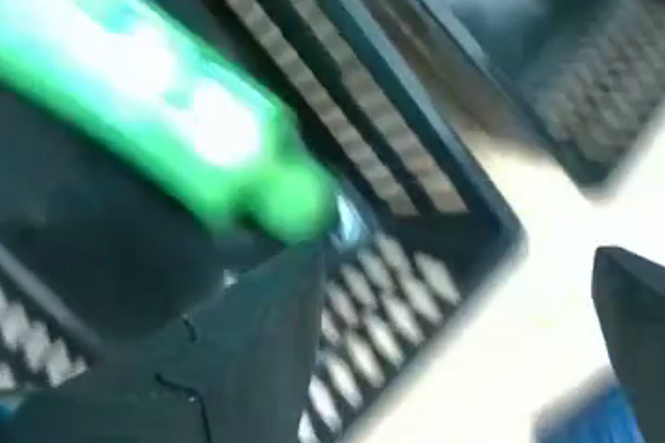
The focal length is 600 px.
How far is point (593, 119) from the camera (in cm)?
18.2
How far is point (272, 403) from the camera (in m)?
0.078
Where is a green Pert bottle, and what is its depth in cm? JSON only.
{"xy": [21, 2], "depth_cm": 12.6}
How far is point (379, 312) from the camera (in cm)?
15.3
